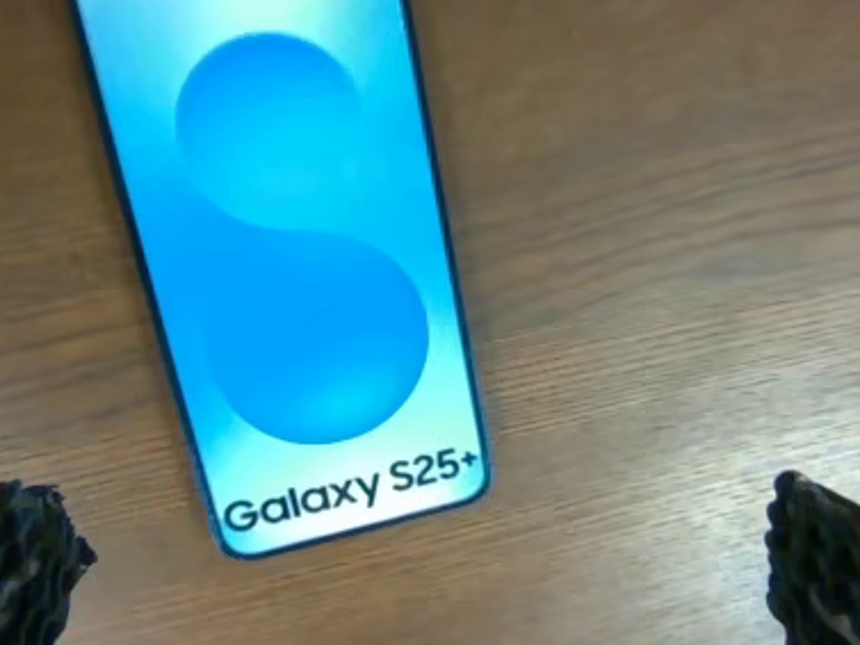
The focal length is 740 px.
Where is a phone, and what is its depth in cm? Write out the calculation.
Position in the image: (240, 1)
Edges: (140, 252), (440, 183)
Size in the image = √((440 − 140)² + (252 − 183)²) = 308 px
Actual size ≈ 7.4 cm
Depth = focal length × actual size ÷ size in the image = 740 × 7.4 ÷ 308 = 17.8 cm
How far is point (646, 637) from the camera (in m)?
0.234
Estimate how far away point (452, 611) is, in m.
0.219
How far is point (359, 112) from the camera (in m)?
0.177
